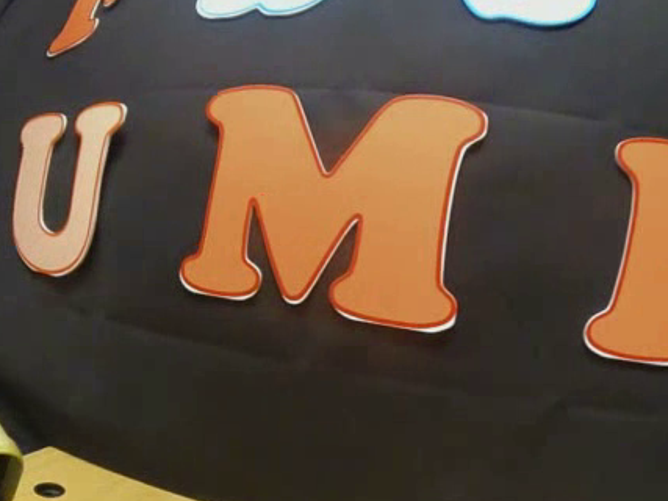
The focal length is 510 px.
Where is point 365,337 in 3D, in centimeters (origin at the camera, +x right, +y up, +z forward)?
(3.5, -11.1, 56.2)

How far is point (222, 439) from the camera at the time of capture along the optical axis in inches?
24.90

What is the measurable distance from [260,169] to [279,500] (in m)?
0.499

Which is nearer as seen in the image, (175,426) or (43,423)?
(175,426)

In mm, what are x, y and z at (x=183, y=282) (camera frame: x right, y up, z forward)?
(-195, -42, 631)

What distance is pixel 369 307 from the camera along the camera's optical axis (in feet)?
1.826

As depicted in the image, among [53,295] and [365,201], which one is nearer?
[365,201]

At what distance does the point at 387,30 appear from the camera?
1.924 feet

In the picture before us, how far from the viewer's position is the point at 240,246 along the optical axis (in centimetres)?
60.6

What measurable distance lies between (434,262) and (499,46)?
309 millimetres

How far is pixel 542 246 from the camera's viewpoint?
1.664 ft

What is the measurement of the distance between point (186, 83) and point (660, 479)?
0.866 metres

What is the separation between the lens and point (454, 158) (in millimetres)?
536

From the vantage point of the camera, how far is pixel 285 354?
59.3 cm

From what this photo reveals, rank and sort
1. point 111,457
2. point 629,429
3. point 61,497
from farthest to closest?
1. point 111,457
2. point 61,497
3. point 629,429

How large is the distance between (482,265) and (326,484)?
379 millimetres

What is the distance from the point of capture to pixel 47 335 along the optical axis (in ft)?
2.319

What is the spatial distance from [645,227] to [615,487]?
0.361 m

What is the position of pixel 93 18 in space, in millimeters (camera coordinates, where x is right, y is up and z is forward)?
(-473, 510, 777)

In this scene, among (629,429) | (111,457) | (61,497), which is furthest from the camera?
(111,457)

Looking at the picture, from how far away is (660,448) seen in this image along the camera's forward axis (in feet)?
1.505

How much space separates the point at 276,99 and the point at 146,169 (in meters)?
0.208
